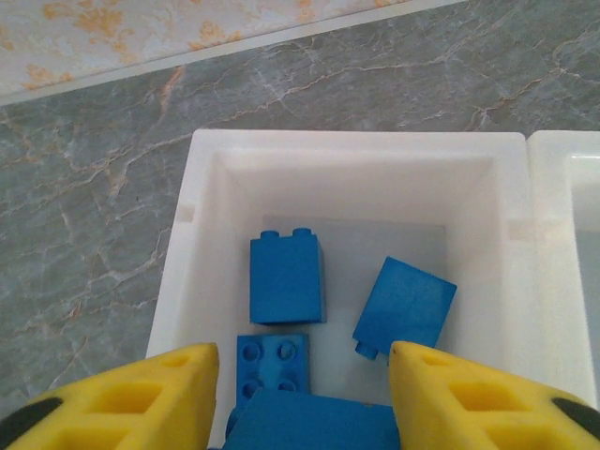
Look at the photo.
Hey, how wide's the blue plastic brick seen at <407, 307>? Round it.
0.03 m
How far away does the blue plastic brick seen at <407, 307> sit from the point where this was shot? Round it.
0.15 m
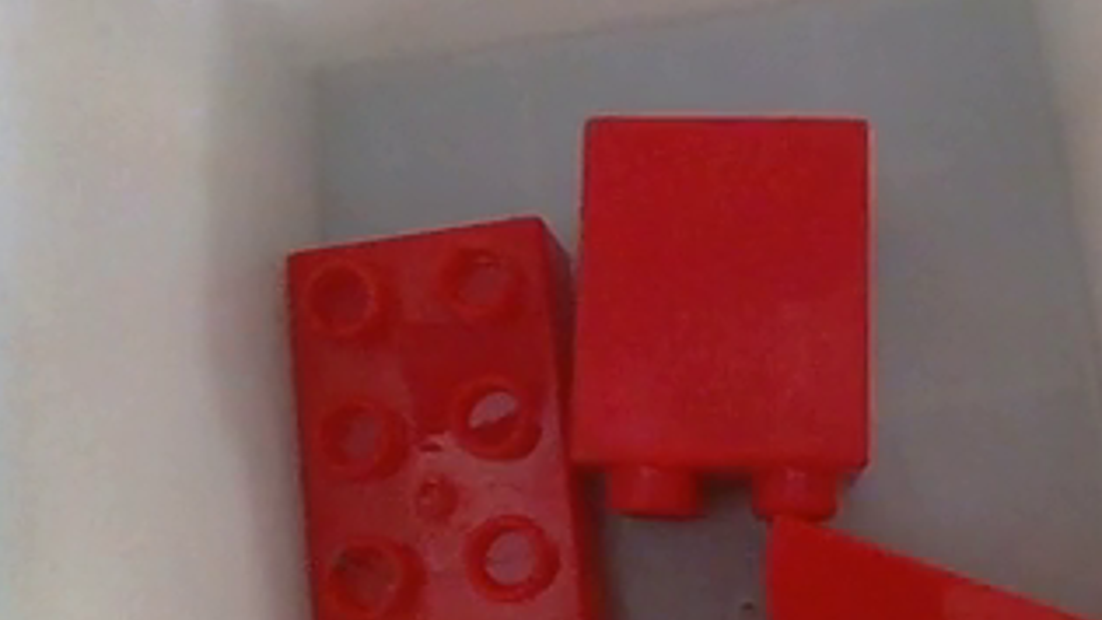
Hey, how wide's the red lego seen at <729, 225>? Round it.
0.03 m
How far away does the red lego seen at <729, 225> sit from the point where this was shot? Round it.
0.15 m
